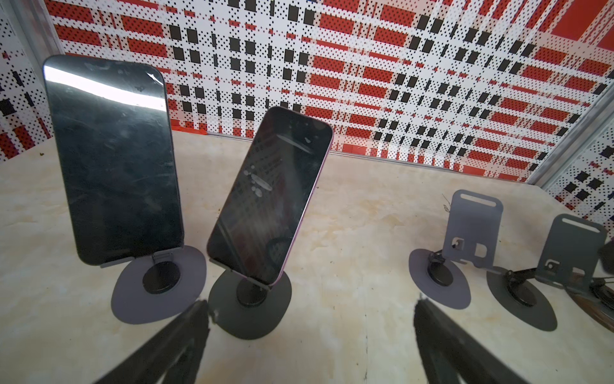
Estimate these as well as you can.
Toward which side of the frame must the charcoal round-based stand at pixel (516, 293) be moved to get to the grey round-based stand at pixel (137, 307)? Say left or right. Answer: left
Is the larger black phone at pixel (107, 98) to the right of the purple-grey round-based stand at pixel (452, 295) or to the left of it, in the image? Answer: left
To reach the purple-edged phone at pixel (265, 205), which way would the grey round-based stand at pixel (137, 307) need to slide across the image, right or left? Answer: right
